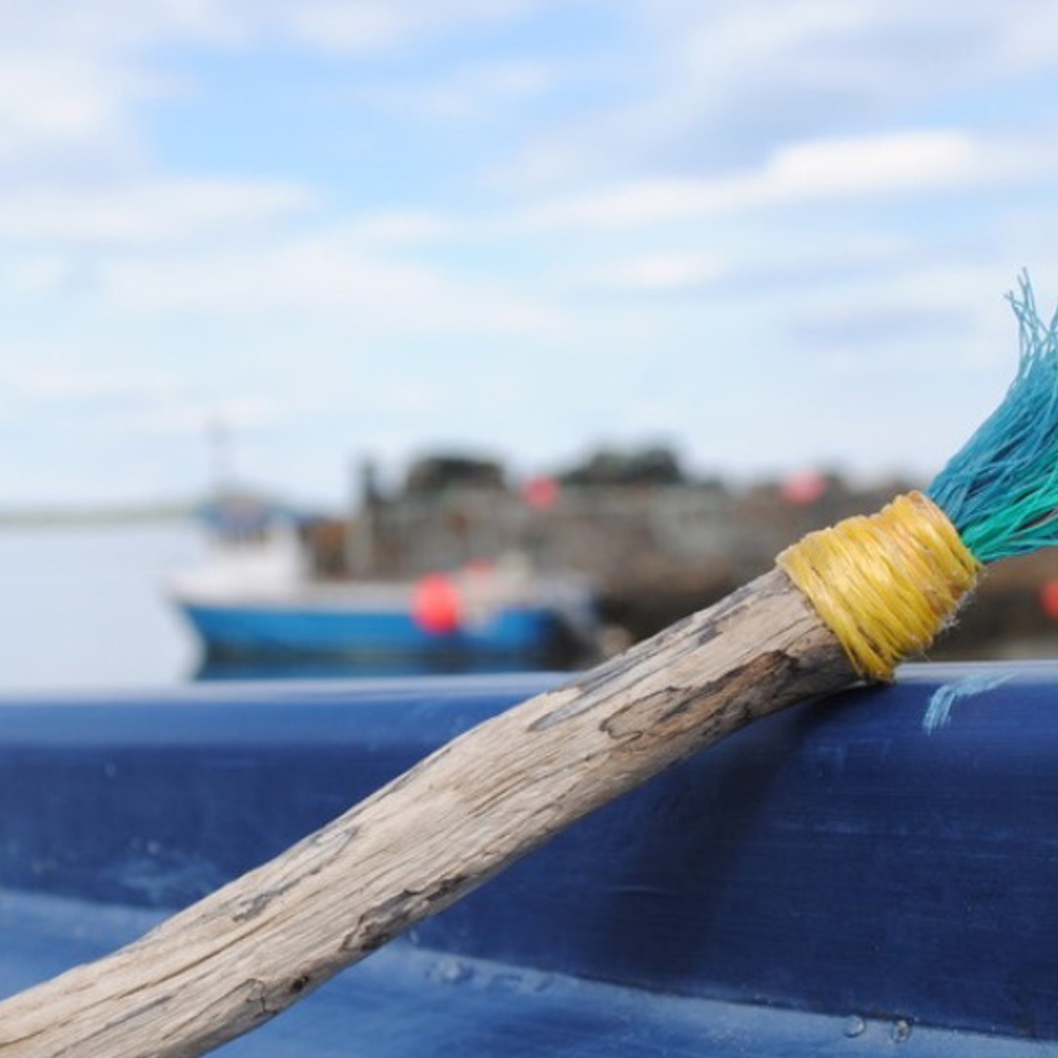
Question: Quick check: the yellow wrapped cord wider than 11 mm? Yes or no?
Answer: Yes.

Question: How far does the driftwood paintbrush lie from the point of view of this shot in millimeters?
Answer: Around 387 mm.

